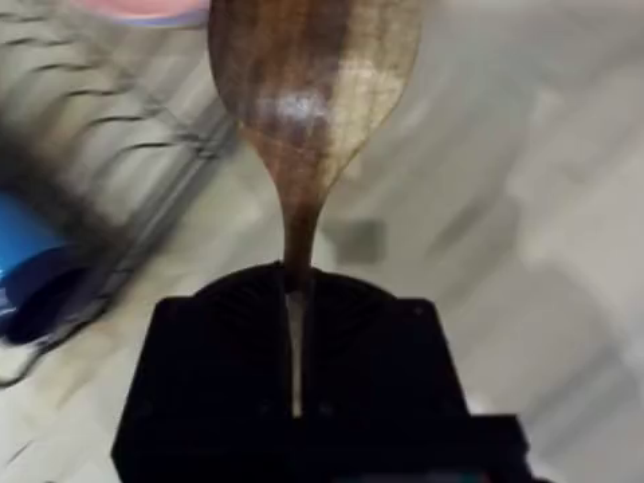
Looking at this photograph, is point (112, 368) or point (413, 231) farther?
point (112, 368)

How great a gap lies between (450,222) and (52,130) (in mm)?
300

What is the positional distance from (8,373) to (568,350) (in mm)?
425

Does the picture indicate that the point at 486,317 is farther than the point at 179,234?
No

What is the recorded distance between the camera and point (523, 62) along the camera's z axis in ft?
0.989

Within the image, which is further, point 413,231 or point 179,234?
point 179,234

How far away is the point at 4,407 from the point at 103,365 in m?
0.108

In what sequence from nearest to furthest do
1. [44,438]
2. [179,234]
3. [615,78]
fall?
[615,78], [179,234], [44,438]

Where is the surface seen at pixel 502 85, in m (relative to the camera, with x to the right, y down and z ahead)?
(0.109, -0.095, 0.305)

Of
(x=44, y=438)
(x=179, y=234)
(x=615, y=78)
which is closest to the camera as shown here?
(x=615, y=78)

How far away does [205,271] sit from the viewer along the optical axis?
0.355m

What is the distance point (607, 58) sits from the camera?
29.4 centimetres

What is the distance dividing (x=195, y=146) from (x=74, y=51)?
0.119 metres

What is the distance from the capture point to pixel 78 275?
330 mm

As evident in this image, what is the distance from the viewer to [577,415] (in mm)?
319

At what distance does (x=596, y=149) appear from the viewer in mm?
301

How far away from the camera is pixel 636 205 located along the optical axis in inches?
11.84

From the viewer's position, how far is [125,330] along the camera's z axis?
1.221 ft

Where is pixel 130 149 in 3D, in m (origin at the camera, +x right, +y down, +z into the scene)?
(-0.142, -0.068, 0.355)

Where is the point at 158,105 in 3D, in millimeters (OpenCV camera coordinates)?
(-118, -98, 346)

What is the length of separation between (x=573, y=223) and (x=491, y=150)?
0.065 metres

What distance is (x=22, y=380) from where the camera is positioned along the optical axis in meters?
0.394

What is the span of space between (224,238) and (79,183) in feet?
0.408
